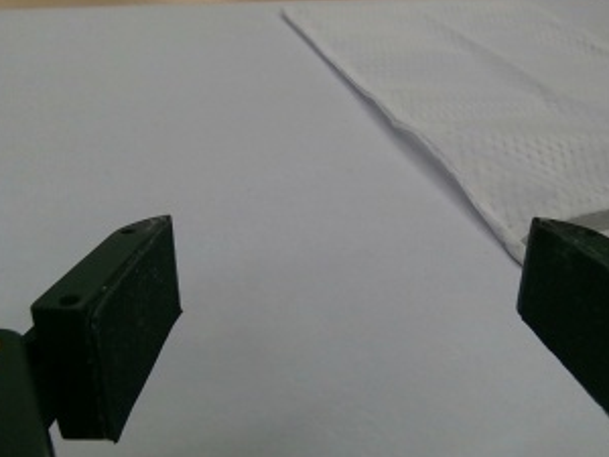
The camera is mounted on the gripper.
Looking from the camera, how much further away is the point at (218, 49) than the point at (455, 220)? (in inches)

4.6 in.

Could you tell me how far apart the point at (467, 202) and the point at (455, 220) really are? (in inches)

0.7 in.

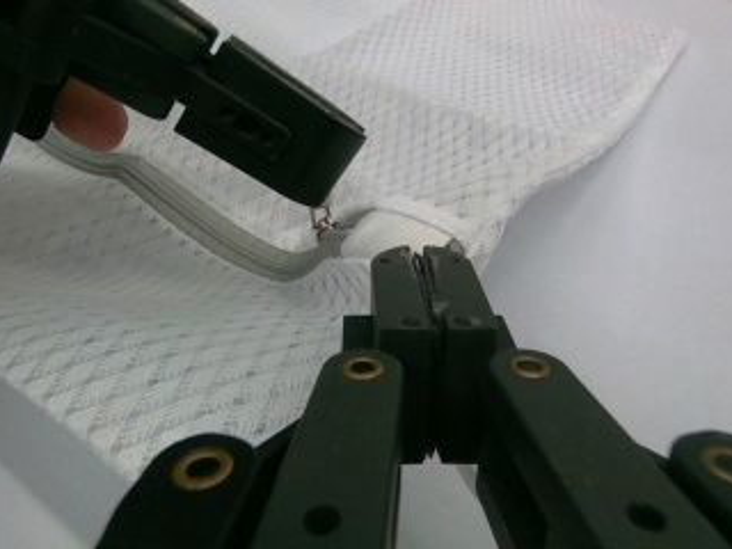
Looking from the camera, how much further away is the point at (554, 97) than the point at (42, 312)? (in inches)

3.4 in.

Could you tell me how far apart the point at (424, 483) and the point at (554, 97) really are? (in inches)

7.9 in.

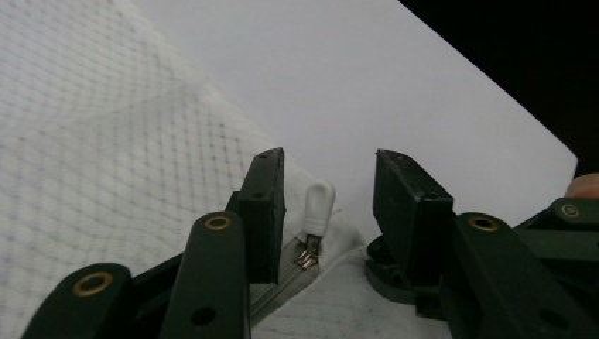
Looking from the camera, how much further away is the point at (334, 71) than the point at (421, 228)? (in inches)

5.9 in.

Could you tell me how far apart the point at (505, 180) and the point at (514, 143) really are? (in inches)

1.9 in.

